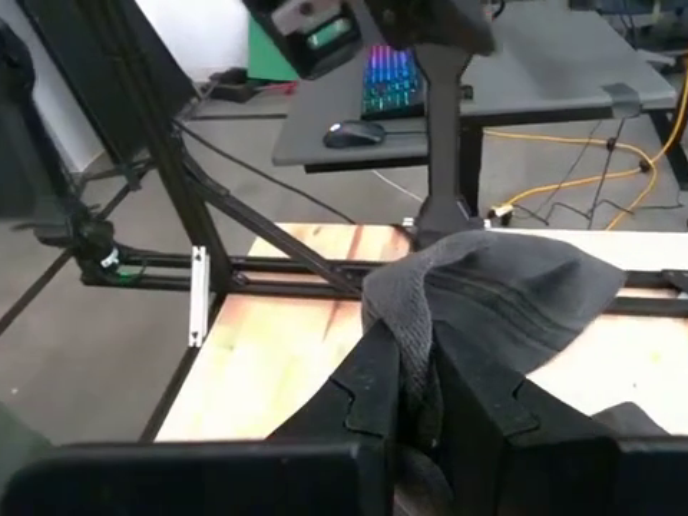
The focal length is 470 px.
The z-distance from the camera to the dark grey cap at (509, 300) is 14.2 cm.
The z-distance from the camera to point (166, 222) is 252.5 cm.
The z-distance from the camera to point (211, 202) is 66.2 cm.
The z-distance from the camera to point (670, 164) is 216.0 cm.
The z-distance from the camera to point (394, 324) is 10.1 cm.
